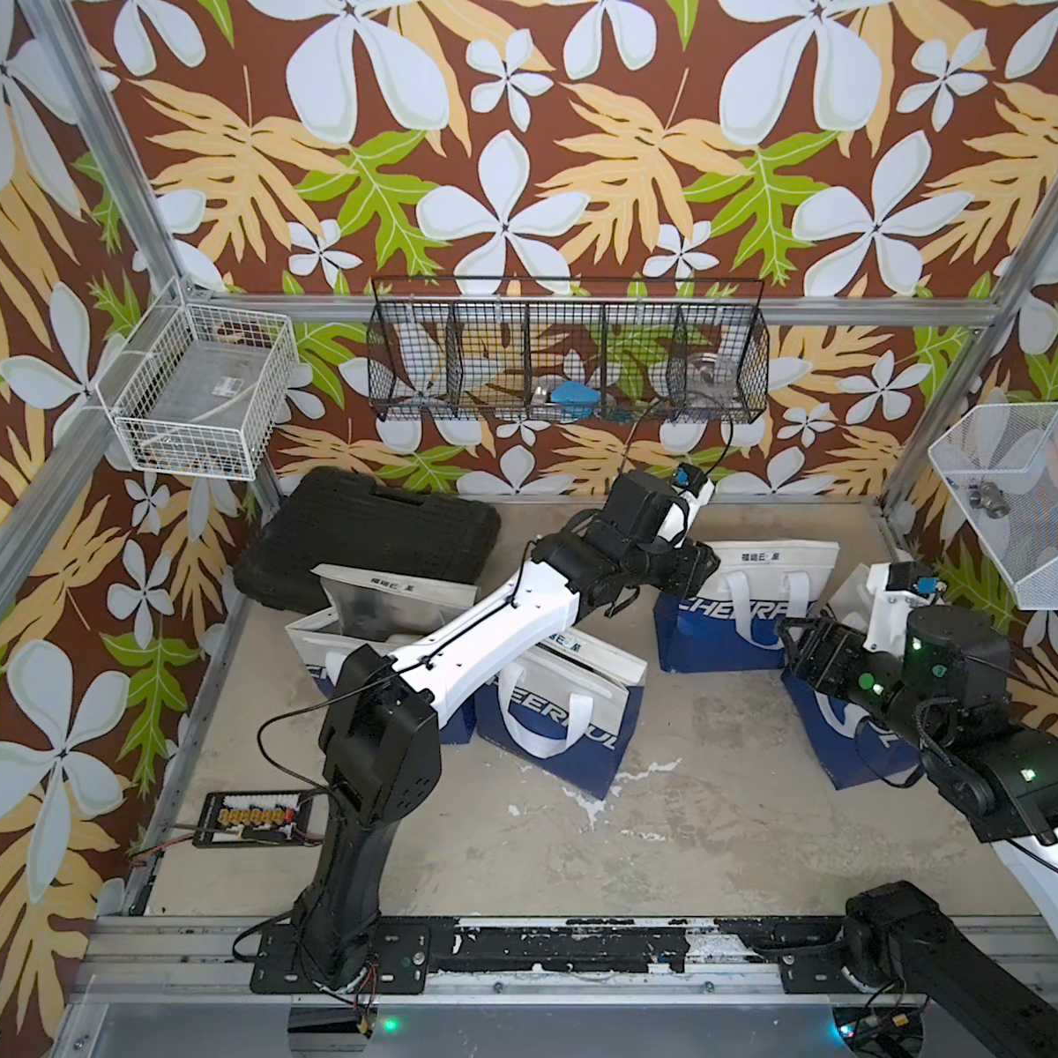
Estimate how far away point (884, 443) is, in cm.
117.4
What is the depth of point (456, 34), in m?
0.71
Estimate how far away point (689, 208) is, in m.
0.86
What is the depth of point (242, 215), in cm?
86.4
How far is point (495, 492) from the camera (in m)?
1.28
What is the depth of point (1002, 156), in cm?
81.2
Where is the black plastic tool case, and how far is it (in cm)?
(331, 519), 112.2 cm
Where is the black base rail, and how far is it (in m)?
(737, 954), 0.773 m
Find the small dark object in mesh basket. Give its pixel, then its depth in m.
(987, 495), 0.864 m
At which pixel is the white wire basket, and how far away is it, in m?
(197, 389), 0.864 m
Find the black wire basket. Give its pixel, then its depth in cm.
(473, 350), 99.7 cm
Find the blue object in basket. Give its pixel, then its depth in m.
(574, 398), 0.966 m
